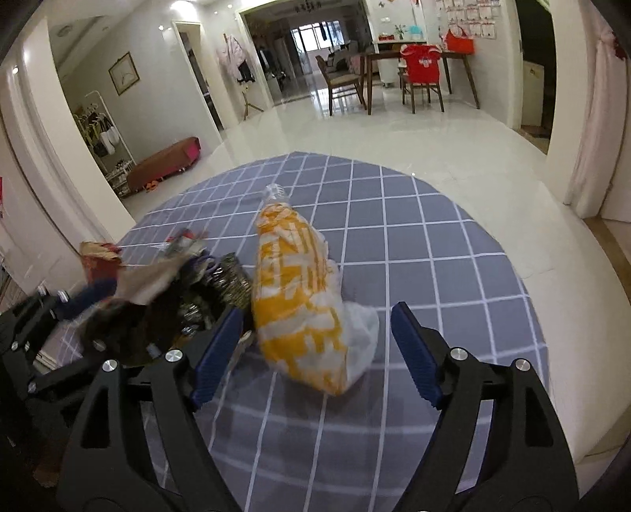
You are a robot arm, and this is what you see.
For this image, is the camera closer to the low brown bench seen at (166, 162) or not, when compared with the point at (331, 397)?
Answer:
no
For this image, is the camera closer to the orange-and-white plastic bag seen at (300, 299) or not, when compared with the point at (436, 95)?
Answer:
yes
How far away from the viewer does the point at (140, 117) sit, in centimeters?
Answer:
223.7cm
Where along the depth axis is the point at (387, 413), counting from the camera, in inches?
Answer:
4.0in
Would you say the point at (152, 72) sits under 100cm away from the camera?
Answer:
no
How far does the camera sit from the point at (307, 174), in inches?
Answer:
11.6in
